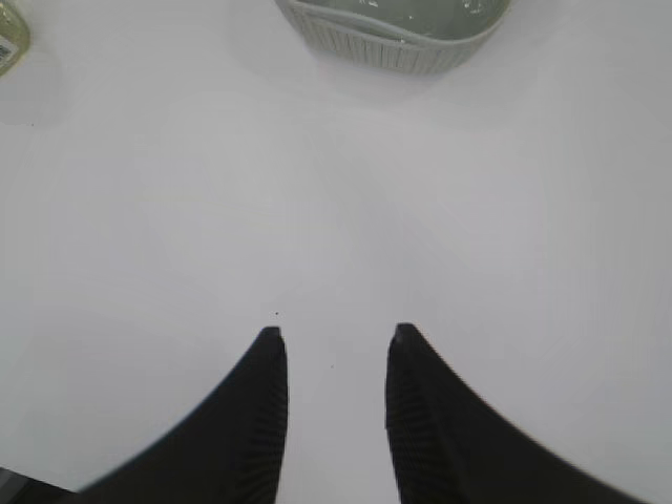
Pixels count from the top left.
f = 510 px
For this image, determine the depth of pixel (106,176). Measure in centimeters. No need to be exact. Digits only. 39
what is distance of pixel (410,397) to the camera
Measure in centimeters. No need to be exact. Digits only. 9
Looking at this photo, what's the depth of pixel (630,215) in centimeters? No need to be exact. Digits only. 36
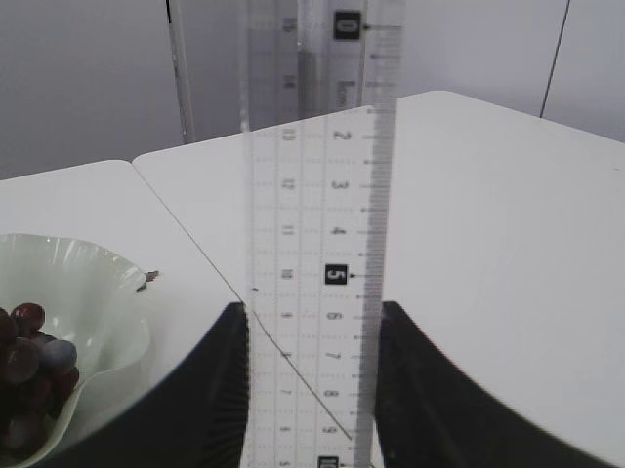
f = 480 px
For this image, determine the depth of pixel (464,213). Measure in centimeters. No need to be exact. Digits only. 52
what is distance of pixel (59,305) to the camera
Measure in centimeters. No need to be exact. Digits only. 36
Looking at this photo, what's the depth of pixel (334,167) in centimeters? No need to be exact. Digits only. 9
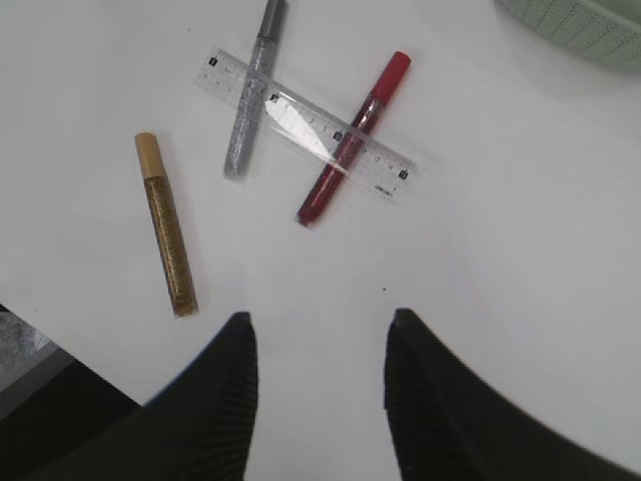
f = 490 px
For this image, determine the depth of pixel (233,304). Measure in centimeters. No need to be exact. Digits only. 34
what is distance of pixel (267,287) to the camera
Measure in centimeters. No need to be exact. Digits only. 34
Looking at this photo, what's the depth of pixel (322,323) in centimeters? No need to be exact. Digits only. 33
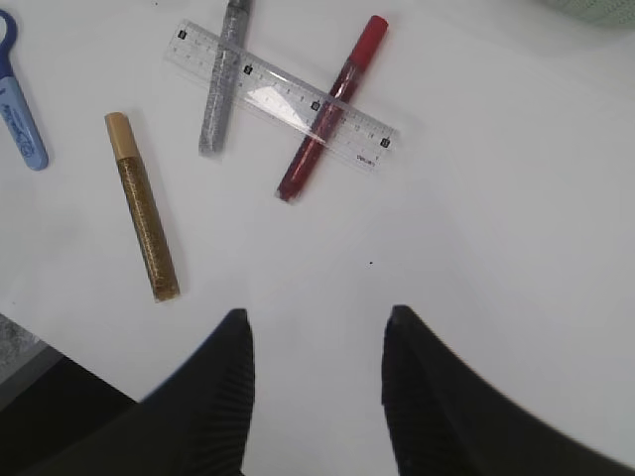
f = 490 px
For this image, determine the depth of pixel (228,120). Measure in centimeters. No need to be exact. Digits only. 33
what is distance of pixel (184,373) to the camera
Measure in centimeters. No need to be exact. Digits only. 9
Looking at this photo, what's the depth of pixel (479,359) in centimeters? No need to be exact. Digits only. 30
